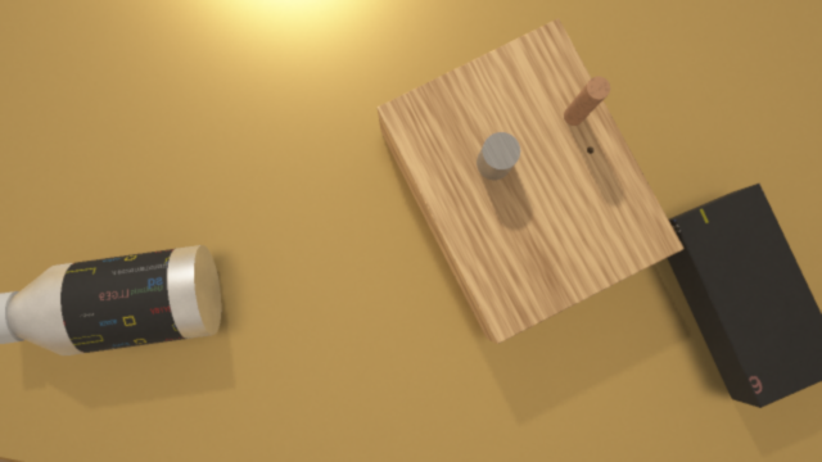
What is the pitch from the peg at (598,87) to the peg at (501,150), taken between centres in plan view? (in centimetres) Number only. 5.3
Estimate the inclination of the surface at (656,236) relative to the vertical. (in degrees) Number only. 90
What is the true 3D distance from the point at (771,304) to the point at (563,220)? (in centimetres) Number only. 13.5
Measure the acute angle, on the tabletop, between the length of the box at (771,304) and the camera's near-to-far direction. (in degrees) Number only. 25
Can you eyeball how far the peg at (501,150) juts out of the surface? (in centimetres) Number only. 3.3
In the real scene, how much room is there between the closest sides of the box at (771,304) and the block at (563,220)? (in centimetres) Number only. 1.0
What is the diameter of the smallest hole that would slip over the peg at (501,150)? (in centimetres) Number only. 2.0
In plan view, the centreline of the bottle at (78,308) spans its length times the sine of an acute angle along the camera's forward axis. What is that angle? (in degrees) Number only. 8
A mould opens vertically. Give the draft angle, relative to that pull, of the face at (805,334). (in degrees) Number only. 90
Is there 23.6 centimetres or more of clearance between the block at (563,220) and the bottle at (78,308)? No.
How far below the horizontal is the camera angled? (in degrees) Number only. 84
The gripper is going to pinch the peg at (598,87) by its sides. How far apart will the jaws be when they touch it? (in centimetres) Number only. 1.2
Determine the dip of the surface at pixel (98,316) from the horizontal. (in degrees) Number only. 16
